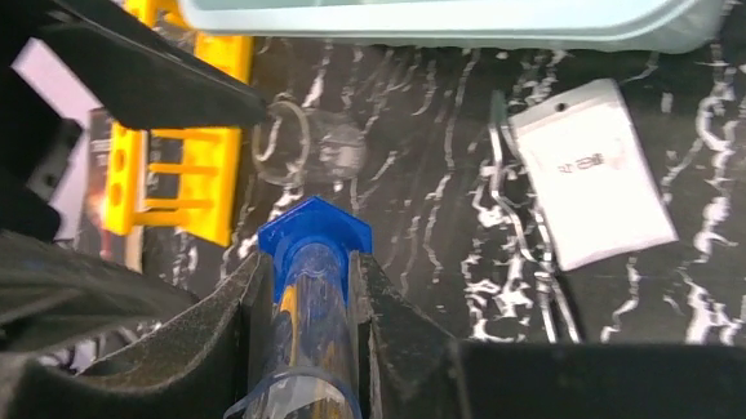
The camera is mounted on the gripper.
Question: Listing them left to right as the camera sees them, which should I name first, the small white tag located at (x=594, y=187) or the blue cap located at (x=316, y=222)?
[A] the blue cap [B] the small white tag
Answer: A

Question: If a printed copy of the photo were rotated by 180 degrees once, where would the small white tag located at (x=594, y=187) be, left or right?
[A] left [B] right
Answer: A

